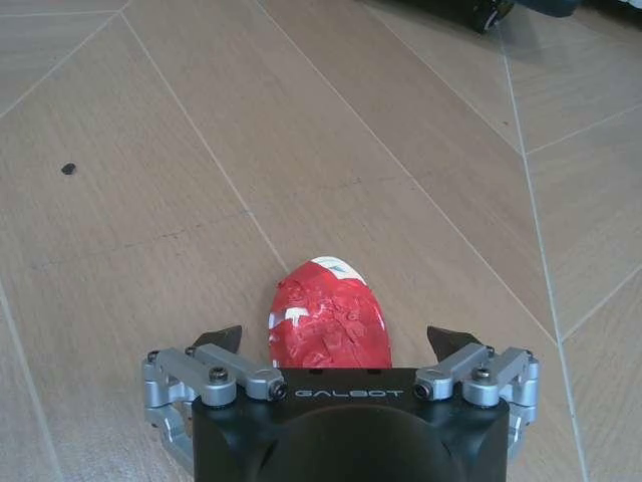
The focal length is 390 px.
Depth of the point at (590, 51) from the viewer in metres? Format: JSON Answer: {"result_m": 0.561}
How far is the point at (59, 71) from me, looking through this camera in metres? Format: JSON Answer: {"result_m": 0.278}
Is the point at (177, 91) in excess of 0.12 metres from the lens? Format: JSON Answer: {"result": true}
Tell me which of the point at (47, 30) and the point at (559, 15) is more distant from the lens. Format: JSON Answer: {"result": "point at (559, 15)"}
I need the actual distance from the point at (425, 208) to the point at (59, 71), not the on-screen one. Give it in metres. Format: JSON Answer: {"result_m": 0.288}
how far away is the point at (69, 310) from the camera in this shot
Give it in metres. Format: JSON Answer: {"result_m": 0.200}
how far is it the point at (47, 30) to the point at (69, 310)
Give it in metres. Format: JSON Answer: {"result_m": 0.233}
